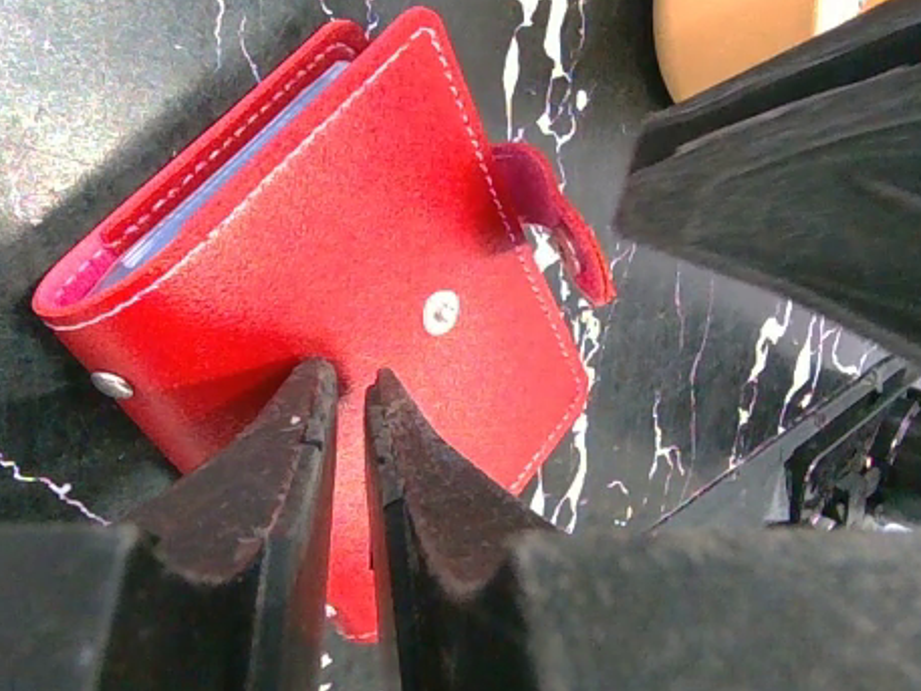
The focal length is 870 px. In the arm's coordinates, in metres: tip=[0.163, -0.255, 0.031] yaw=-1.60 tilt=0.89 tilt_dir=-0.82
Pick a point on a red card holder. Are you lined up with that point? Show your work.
Red card holder: at (347, 260)
Going straight down, the gripper lands at: (280, 353)
Offset right in the image ≈ 0.001 m
Offset up in the image ≈ 0.021 m
Image right, in the arm's axes = (cos(yaw), sin(yaw)) = (cos(-1.60), sin(-1.60)) = (-0.029, -1.000)
Image up, in the arm's axes = (-sin(yaw), cos(yaw)) = (1.000, -0.029)
Move = offset right × image right + offset up × image up = 0.001 × (-0.029, -1.000) + 0.021 × (1.000, -0.029) = (0.021, -0.002) m
New position = tip + move = (0.163, -0.255) + (0.021, -0.002) = (0.184, -0.257) m
Length of the move = √(0.021² + (-0.002)²) = 0.021 m
Lined up (within 0.02 m)? 0.021 ≥ 0.02, so no
